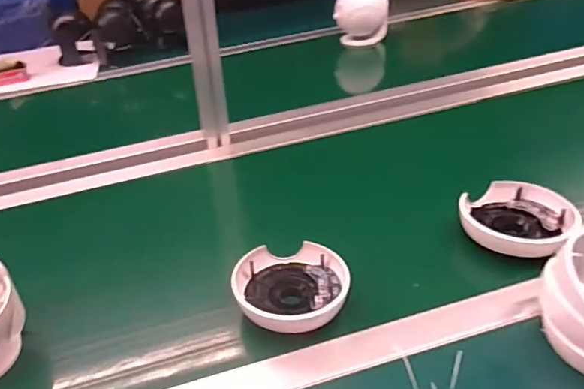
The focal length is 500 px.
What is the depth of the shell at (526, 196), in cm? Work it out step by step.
Edge pixels: (457, 211), (581, 227)
Actual span ≈ 14.3 cm
Span in the image = √((581 - 457)² + (227 - 211)²) = 125 px
Distance = focal length · actual span / span in the image = 500 · 14.3 / 125 = 57.2 cm
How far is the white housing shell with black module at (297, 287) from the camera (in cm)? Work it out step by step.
Edge pixels: (230, 283), (351, 283)
Actual span ≈ 12.6 cm
Span in the image = 351 - 230 = 121 px
Distance = focal length · actual span / span in the image = 500 · 12.6 / 121 = 52.1 cm
